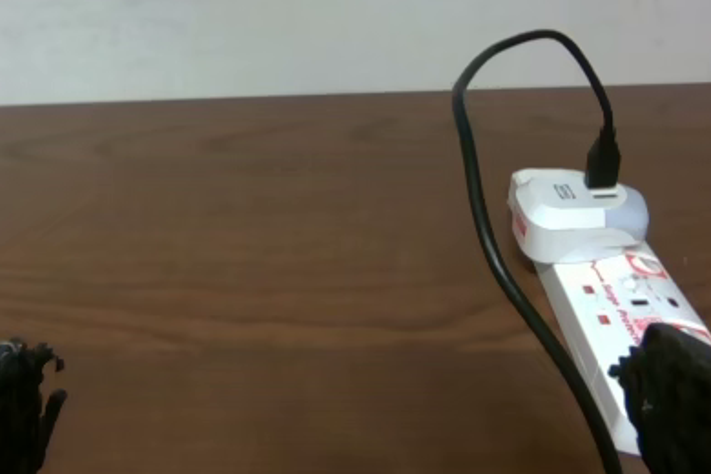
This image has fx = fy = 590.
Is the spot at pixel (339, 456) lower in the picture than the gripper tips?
yes
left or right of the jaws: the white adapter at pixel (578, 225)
right
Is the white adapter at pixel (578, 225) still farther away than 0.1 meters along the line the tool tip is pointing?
yes
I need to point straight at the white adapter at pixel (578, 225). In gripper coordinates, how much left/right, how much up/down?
right by 0.143 meters; down by 0.092 meters
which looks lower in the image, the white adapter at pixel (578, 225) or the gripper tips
the gripper tips
